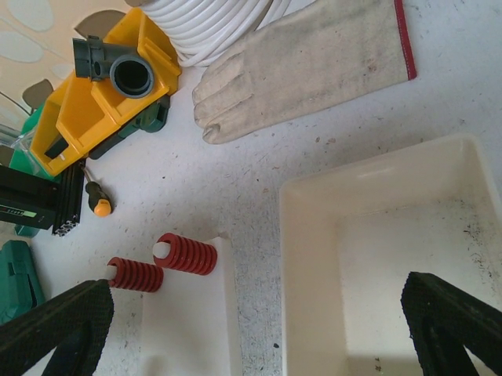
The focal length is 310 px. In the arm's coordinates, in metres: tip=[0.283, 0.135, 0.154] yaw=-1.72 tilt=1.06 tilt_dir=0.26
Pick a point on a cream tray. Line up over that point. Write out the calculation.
Cream tray: at (392, 258)
Spot straight below the gripper: (383, 316)
Offset right in the picture ~ 0.013 m
Offset up in the picture ~ 0.036 m
Picture right, in the arm's axes = (cos(yaw), sin(yaw)) = (cos(-1.72), sin(-1.72)) = (-0.149, -0.989)
Picture up, in the arm's axes = (-sin(yaw), cos(yaw)) = (0.989, -0.149)
Move = offset right * picture right + offset up * picture up = 0.013 * (-0.149, -0.989) + 0.036 * (0.989, -0.149) = (0.034, -0.018) m
Goal = tip + move = (0.283, 0.135) + (0.034, -0.018) = (0.317, 0.117) m
Length of the move = sqrt(0.034**2 + (-0.018)**2) = 0.038 m
Lined up to begin with (within 0.02 m)? 0.038 >= 0.02, so no
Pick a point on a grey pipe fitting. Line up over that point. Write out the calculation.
Grey pipe fitting: at (118, 68)
Spot straight below the gripper: (383, 316)
Offset right in the picture ~ -0.258 m
Offset up in the picture ~ 0.311 m
Picture right, in the arm's axes = (cos(yaw), sin(yaw)) = (cos(-1.72), sin(-1.72)) = (-0.149, -0.989)
Picture up, in the arm's axes = (-sin(yaw), cos(yaw)) = (0.989, -0.149)
Move = offset right * picture right + offset up * picture up = -0.258 * (-0.149, -0.989) + 0.311 * (0.989, -0.149) = (0.346, 0.209) m
Goal = tip + move = (0.283, 0.135) + (0.346, 0.209) = (0.629, 0.344) m
Length of the move = sqrt(0.346**2 + 0.209**2) = 0.404 m
Lined up to begin with (within 0.02 m)? 0.404 >= 0.02, so no
